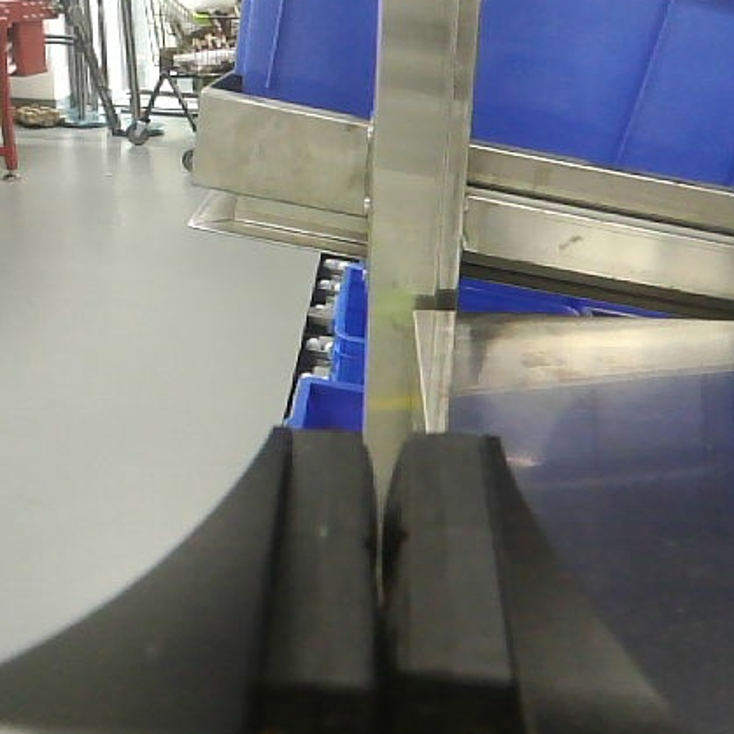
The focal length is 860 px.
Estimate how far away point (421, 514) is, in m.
0.094
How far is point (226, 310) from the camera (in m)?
2.421
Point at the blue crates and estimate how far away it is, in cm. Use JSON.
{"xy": [606, 42], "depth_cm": 66.3}
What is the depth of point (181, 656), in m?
0.069
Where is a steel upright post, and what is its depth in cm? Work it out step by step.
Location: (423, 130)
Opposite edges: (368, 210), (461, 215)
Span in the image = √((461 - 368)² + (215 - 210)²) = 93 px
Actual span ≈ 6.1 cm
Distance from the camera = focal length × actual span / span in the image = 860 × 6.1 / 93 = 56.4 cm
